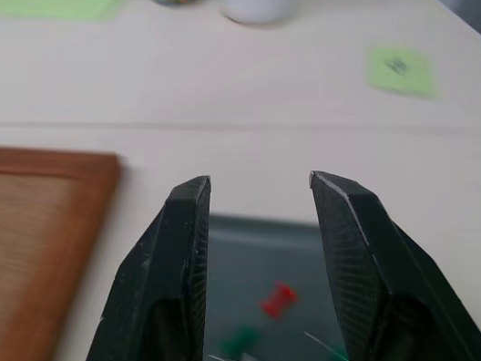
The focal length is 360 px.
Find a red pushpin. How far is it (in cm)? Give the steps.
Position in the image: (280, 299)
Edges: (265, 314), (291, 288)
Size in the image = √((291 - 265)² + (314 - 288)²) = 37 px
Physical size ≈ 1.5 cm
Distance from the camera = focal length × physical size / size in the image = 360 × 1.5 / 37 = 14.6 cm
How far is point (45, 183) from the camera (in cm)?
18.2
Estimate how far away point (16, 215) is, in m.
0.167
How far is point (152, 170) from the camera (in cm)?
20.6
